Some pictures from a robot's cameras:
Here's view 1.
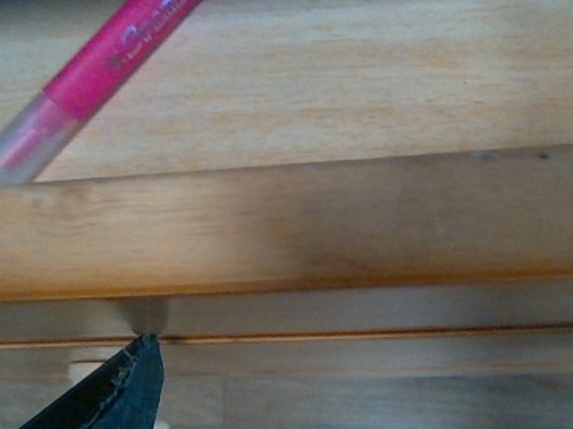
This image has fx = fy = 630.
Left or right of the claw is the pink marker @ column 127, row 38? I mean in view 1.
left

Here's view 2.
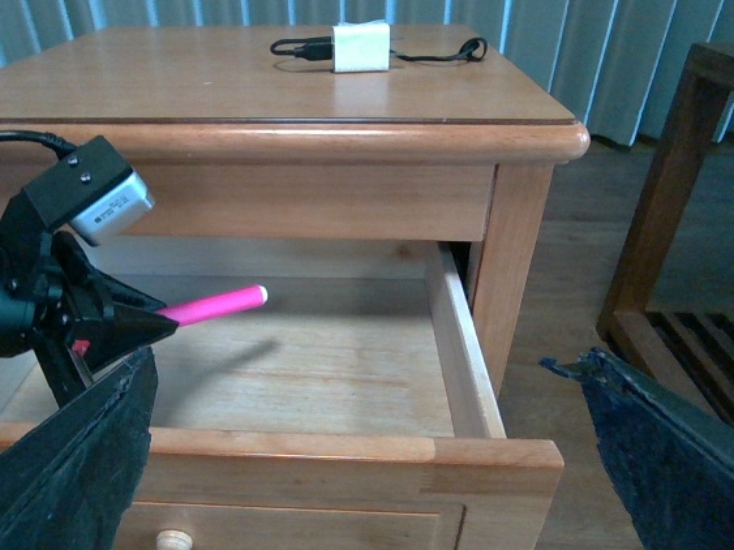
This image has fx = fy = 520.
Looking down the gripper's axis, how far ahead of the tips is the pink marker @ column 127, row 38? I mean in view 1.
11.9 cm

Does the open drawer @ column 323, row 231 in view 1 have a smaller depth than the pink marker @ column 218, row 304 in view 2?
yes

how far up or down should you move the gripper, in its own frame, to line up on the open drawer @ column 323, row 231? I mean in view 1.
3.1 cm up

